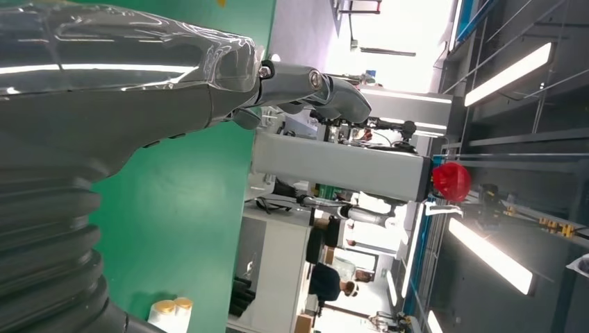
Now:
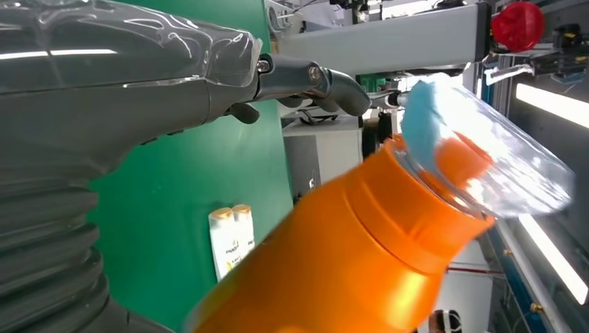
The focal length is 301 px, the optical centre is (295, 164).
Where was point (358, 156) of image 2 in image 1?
[301, 252]
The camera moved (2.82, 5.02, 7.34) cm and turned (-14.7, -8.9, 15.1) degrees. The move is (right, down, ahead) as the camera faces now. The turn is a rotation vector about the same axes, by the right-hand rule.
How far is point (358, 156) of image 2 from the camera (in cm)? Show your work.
Match in image 1: (301, 252)
Lens distortion: small
With the camera's turn undone = (301, 252) rotated by (14.7, 8.9, -15.1) degrees = (359, 163)
Shift in y = 163 - 156 = 7 px, too small to triangulate
Depth: about 185.8 cm
